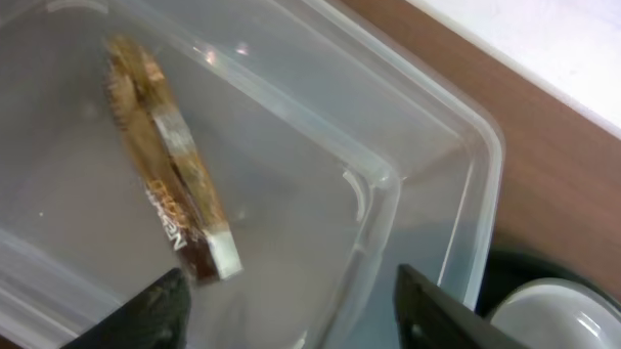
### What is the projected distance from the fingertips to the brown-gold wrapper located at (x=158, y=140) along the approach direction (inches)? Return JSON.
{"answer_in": 4.7}

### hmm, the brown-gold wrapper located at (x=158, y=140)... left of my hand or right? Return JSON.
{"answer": "left"}

